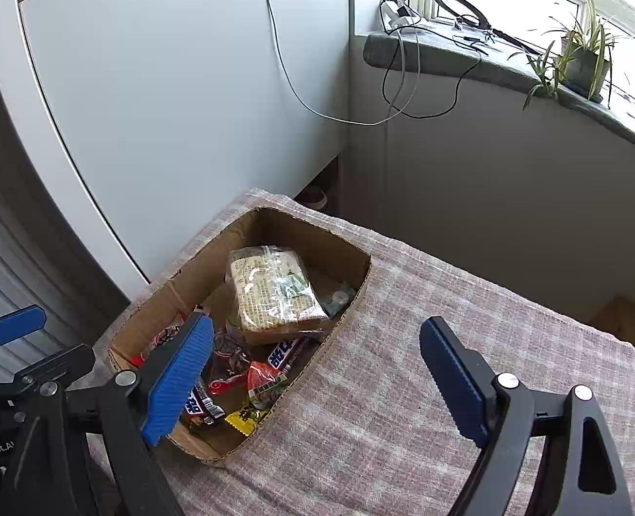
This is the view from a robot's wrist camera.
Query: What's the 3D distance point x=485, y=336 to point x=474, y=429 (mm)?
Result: I'd say 292mm.
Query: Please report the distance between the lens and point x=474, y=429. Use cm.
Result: 6.5cm or so.
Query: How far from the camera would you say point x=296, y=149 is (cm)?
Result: Around 58.6cm.
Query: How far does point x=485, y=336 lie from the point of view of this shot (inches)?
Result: 12.1in from the camera.
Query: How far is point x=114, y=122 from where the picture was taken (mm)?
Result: It's roughly 243mm from the lens.
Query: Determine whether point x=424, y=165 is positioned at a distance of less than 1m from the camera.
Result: Yes.
